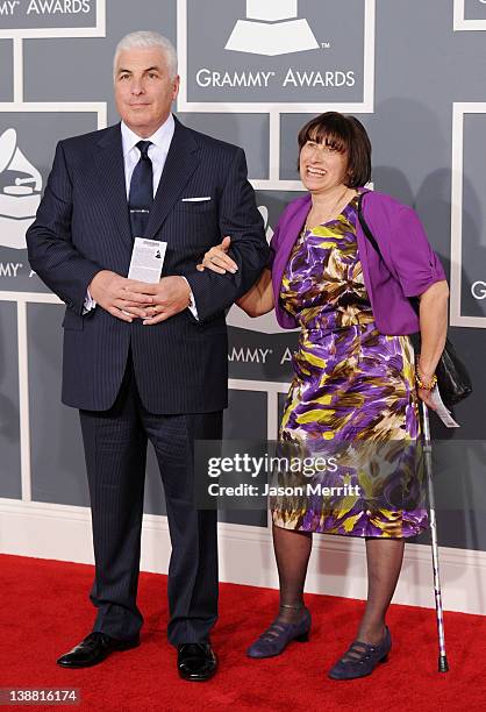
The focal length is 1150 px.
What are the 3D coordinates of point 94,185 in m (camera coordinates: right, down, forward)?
(-0.45, -0.51, 3.49)

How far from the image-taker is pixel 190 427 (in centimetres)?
354

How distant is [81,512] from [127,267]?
165 cm

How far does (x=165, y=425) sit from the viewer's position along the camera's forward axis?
11.6 ft

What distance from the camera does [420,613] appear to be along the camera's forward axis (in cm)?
420

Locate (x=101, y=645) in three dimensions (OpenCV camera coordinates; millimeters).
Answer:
(-452, 925, 3697)

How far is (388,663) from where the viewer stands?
3721mm

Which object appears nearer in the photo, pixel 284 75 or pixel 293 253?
pixel 293 253

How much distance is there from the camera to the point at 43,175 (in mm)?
4668

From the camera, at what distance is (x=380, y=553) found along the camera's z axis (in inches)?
142

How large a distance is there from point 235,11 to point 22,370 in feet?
5.52

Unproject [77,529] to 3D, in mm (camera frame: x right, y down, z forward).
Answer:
(-687, 720, 4785)

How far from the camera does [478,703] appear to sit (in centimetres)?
342

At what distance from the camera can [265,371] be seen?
442 centimetres

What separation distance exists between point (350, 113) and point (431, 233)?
0.52 m

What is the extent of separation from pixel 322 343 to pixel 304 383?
150 millimetres

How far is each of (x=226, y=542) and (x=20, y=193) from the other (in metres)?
1.64

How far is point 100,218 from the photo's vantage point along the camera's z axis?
3.47m

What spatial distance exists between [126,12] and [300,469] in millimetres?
1959

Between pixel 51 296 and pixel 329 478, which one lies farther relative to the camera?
pixel 51 296
